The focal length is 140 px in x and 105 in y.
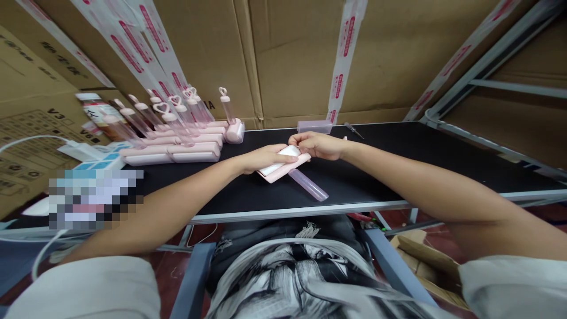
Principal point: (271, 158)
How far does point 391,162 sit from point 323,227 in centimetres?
33.0

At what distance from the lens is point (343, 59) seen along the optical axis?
1.205 ft

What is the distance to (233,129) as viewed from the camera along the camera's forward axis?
0.420 m

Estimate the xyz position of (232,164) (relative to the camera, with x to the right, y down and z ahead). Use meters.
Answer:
(-0.071, 0.014, 0.255)

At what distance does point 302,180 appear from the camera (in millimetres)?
281

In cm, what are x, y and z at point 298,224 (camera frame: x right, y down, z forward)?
(8.6, 27.2, 44.1)

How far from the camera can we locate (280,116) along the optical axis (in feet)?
1.619

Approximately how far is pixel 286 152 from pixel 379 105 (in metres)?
0.454

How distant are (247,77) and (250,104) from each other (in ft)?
0.303

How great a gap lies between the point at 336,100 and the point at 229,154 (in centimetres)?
42.5

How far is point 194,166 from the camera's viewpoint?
404 millimetres

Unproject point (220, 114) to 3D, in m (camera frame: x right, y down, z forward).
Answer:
(-0.171, -0.195, 0.467)

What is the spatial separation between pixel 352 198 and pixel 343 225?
236 mm

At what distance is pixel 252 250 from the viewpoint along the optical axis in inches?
14.55

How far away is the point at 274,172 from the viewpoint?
29.0 centimetres

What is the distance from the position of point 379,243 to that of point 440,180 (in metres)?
0.311

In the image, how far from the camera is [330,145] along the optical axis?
10.45 inches

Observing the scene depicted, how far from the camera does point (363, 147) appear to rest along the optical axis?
0.256m
